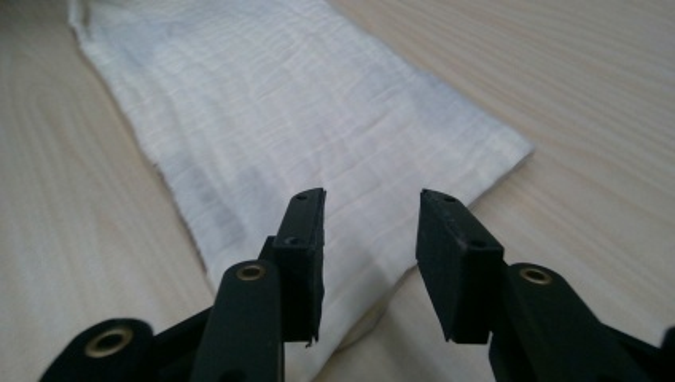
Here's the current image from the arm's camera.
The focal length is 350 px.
Tell me the distance from the viewpoint to pixel 304,112. Answer: 18.9 centimeters
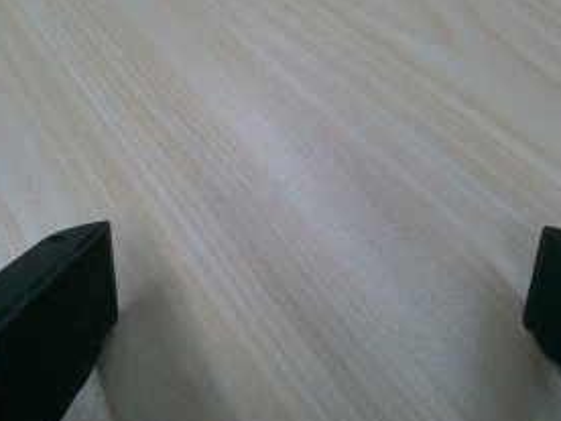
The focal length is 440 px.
Tell me the distance from the viewpoint to pixel 553,151. Answer: 11.9 centimeters
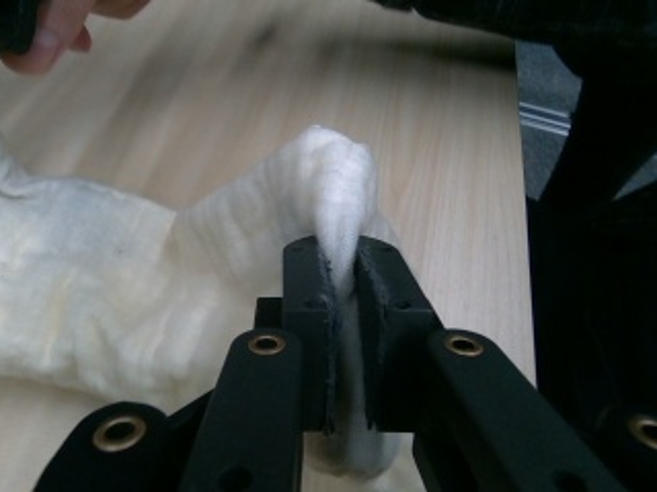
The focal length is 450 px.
Tell me the distance from the viewpoint to pixel 444,132. Answer: 25.4 centimeters
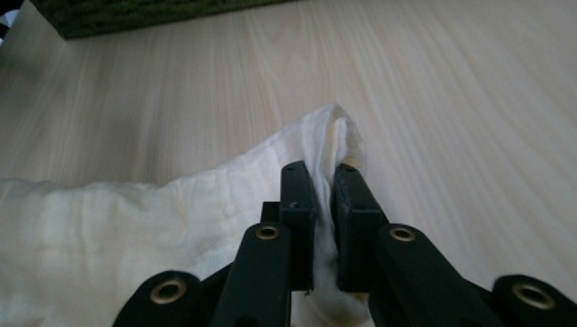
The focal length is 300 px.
Tell me the distance from the viewpoint to pixel 237,236. Answer: 10.2 centimeters
